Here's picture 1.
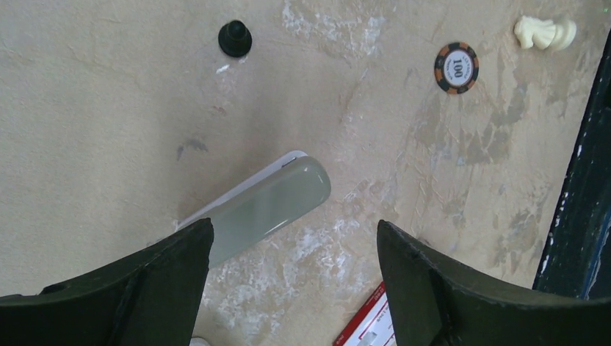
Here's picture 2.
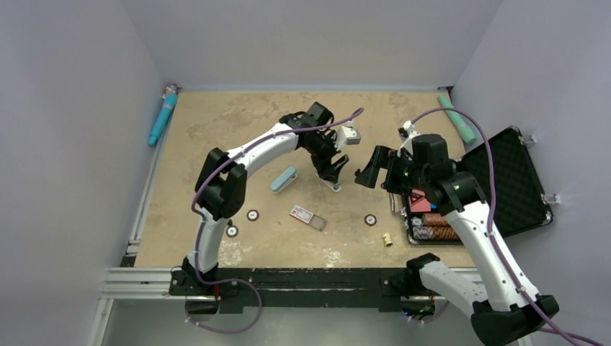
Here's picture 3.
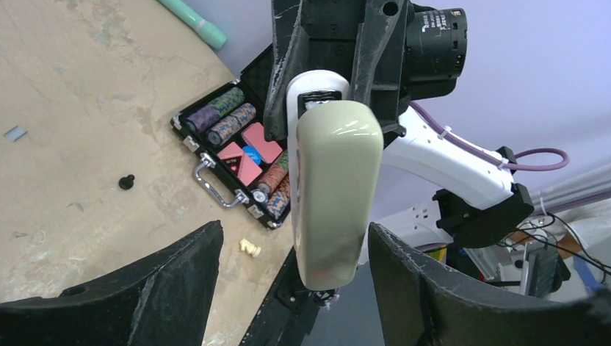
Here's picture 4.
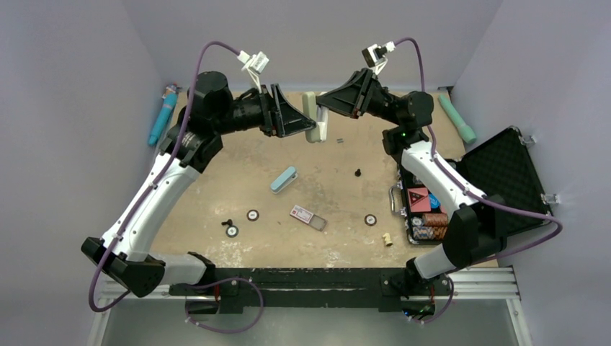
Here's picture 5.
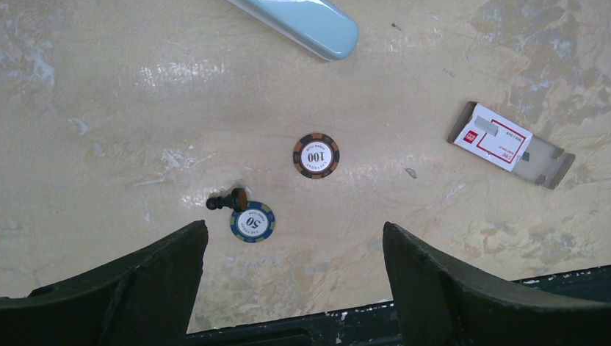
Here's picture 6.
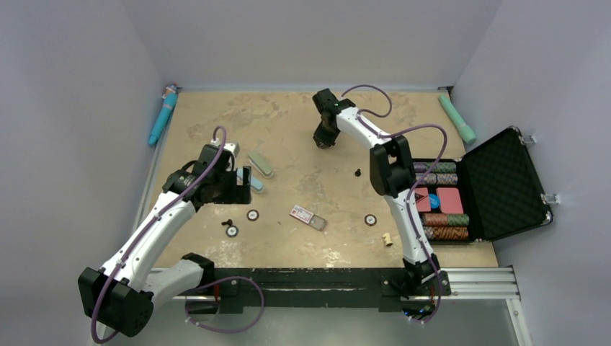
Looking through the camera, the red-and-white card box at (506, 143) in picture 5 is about 275 mm away.
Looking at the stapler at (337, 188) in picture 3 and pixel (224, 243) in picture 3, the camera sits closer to the stapler at (337, 188) in picture 3.
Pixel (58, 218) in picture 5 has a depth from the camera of 263 mm.
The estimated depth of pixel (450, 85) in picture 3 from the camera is 282 mm.
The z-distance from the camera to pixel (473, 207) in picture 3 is 418 mm.
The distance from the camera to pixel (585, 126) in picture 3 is 626 mm.
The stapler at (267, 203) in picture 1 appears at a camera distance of 179 mm.
